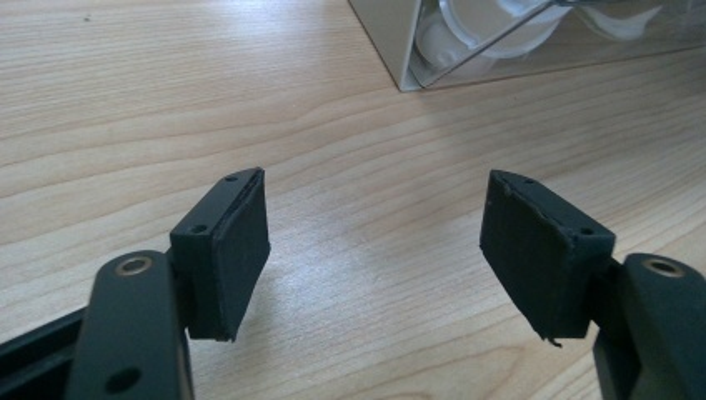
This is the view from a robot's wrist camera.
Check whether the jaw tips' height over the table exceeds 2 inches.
no
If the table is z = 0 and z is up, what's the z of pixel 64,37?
0.0 inches
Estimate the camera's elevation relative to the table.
5.0 inches
